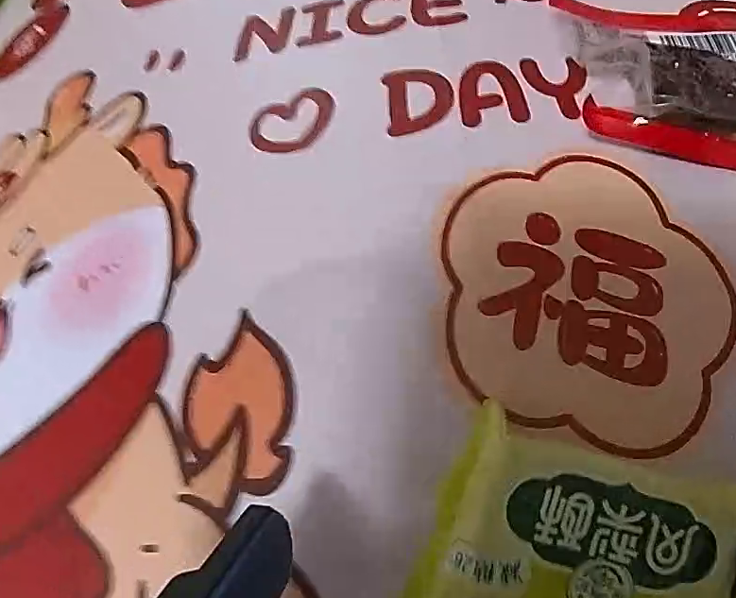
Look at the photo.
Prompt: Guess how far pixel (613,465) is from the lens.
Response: 10.6 centimetres

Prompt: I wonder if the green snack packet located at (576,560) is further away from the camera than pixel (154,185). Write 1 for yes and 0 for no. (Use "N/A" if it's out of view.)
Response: 0

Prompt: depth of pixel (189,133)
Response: 19.9 centimetres

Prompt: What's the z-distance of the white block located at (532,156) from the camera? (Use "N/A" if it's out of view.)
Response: N/A

